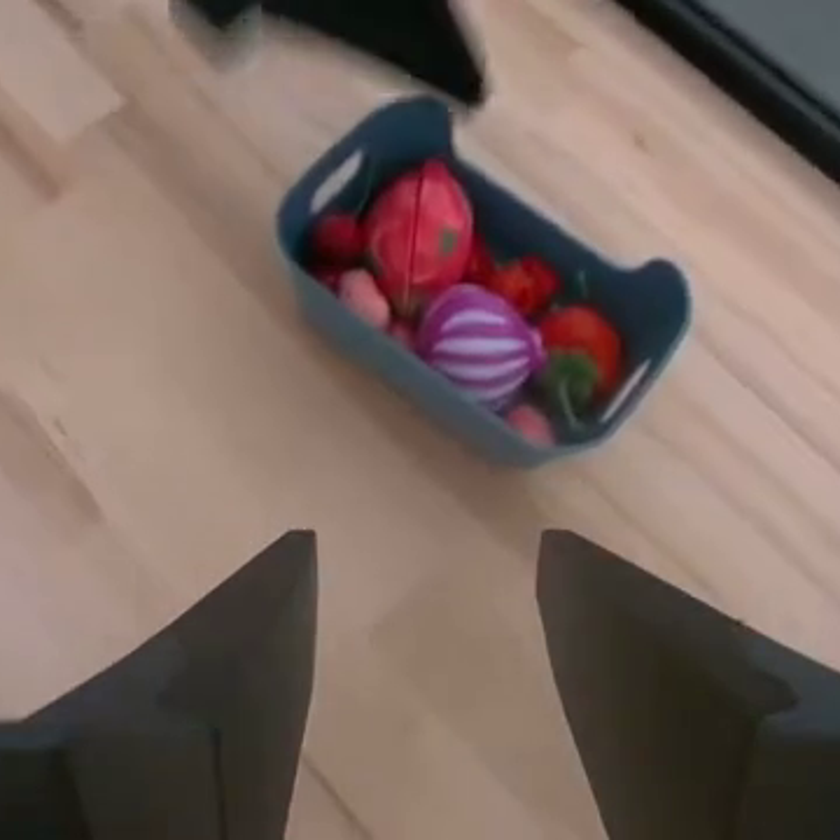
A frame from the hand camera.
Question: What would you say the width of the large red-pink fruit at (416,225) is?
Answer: Approximately 5.0 centimeters.

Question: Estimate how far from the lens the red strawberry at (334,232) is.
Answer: Maybe 32.1 centimeters.

